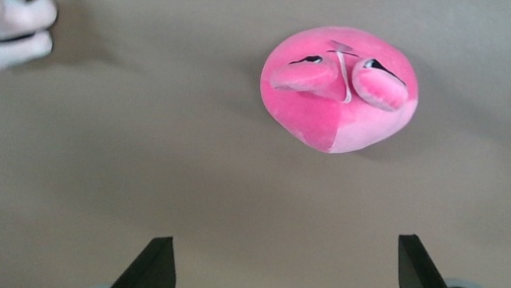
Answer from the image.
From the camera's view, the husky plush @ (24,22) is on which side of the ear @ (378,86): right or left?
[A] right
[B] left
-> B
A time-of-flight sensor at the camera times light round trips. Which gives the shorter round trip: the husky plush or the ear?
[A] the husky plush
[B] the ear
-> B
After turning the printed photo 180 degrees, which side of the husky plush is the toy on, left or right?
[A] right
[B] left
-> B
If depth is the z coordinate along the optical axis, pointing away from the lens, is the depth of the husky plush higher than that of the ear?
[A] no
[B] yes
-> B
If the image is revealed gradually from the bottom up, which of the husky plush or the toy appears first?
[A] the toy
[B] the husky plush
-> A
